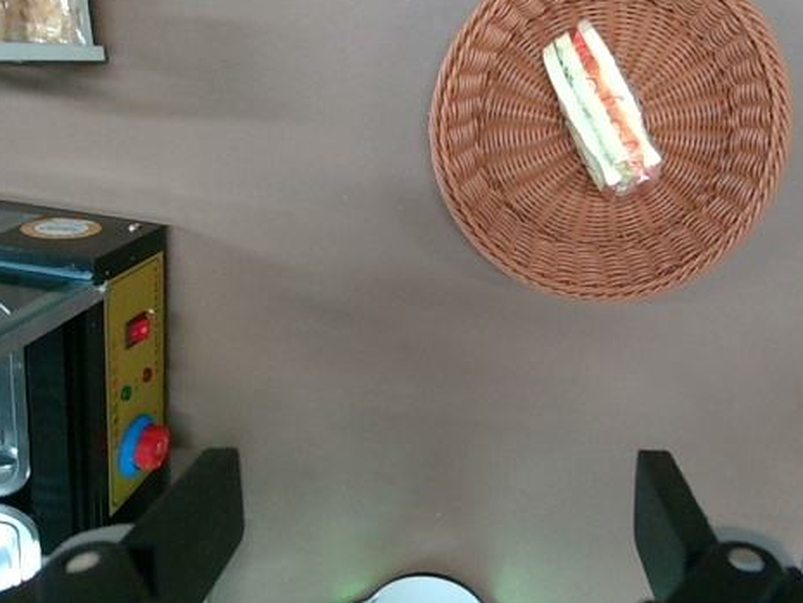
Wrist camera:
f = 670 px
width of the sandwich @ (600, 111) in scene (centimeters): 5.8
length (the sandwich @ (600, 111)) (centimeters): 14.2
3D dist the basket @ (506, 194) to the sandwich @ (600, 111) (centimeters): 11.4
